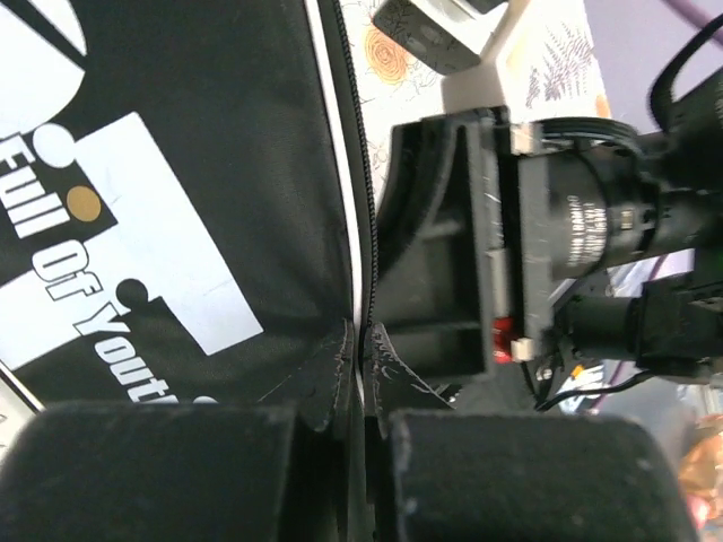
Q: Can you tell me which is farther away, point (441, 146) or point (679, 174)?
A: Point (679, 174).
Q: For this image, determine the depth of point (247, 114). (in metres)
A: Approximately 0.136 m.
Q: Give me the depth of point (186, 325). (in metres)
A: Approximately 0.152 m.
